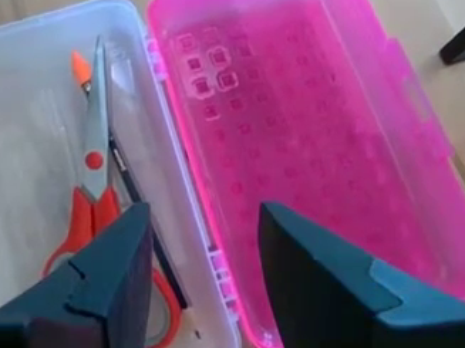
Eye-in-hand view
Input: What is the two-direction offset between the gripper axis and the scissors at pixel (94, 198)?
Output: left 52 millimeters, then down 65 millimeters
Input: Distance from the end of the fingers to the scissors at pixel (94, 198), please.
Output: about 161 millimeters
